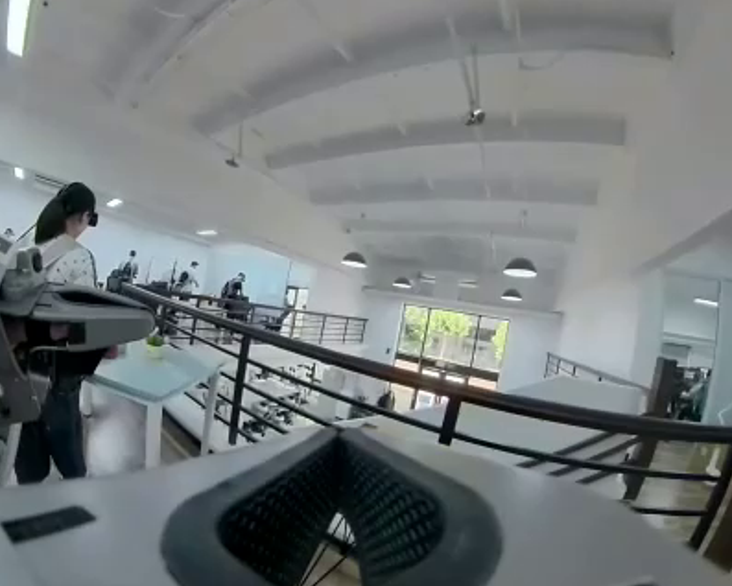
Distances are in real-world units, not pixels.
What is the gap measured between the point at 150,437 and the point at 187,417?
1149 mm

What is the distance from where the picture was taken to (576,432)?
6.547 ft

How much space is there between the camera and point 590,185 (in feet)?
11.689

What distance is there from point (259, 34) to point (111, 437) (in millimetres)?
3663

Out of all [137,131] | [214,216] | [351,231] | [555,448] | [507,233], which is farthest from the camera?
[351,231]

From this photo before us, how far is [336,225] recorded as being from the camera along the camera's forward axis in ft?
20.930

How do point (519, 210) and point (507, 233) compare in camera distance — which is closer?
point (519, 210)

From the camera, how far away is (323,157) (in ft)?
13.609

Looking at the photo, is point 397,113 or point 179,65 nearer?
point 179,65

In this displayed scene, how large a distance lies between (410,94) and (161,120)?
3.432m

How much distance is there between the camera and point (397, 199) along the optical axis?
5099mm

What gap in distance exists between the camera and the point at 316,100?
3025 mm

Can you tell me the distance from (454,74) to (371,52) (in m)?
0.876

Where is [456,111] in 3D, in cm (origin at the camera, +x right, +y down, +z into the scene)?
(111.5, -217.6, 295.8)

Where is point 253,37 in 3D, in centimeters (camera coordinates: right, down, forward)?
(-103.4, -244.6, 197.6)

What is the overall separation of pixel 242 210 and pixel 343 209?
7.299 feet

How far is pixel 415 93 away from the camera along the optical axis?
2.759 meters

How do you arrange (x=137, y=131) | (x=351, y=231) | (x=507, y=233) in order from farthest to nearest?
(x=351, y=231) → (x=507, y=233) → (x=137, y=131)

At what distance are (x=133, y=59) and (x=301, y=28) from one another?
1.831 meters

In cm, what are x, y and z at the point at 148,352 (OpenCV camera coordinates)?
(-127.4, 36.1, 136.3)

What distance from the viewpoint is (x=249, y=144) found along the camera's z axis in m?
4.145

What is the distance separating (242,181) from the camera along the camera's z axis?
453.2cm

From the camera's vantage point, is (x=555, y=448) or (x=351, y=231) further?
(x=351, y=231)
